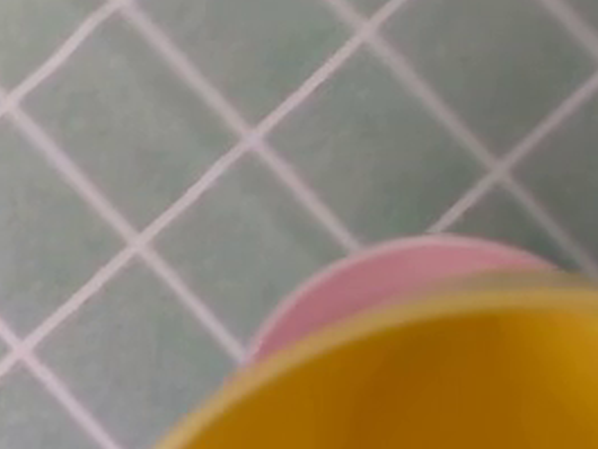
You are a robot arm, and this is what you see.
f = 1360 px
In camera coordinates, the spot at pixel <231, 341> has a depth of 0.345 metres.
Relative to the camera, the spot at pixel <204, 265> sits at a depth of 0.347 metres.
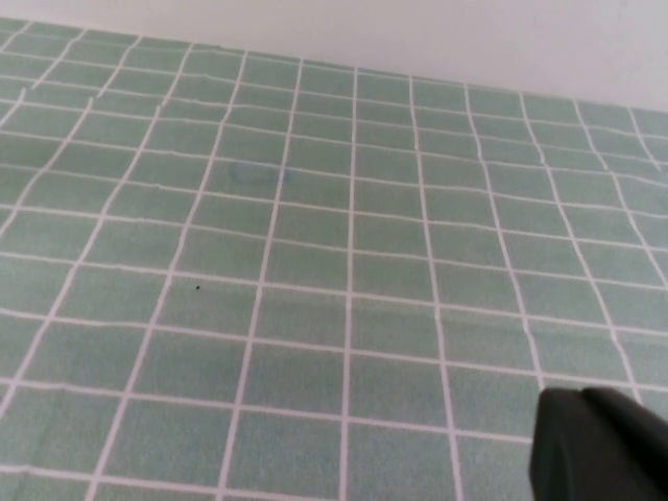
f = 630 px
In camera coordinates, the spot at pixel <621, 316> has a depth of 0.368 metres.
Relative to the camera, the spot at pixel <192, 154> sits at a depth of 0.438 metres.
